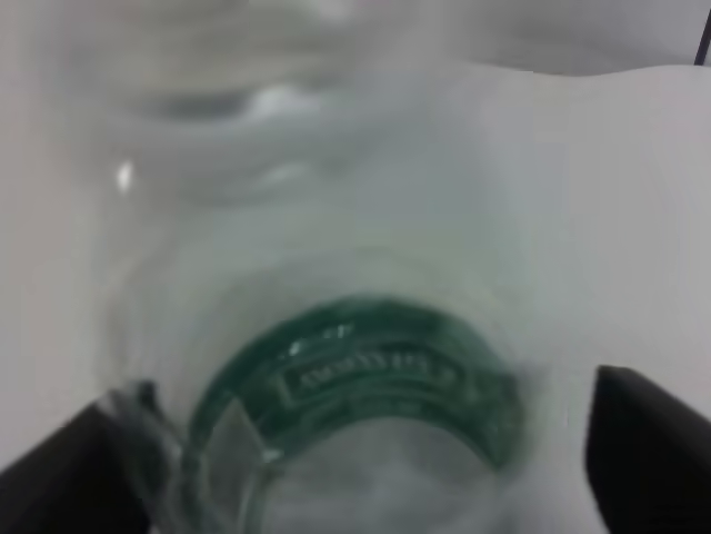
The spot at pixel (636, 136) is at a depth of 12.3 inches.
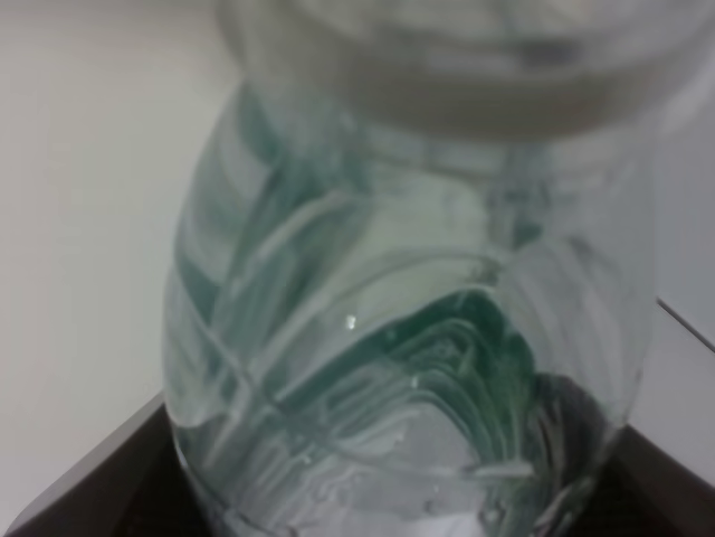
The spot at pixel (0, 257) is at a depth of 8.5 inches.
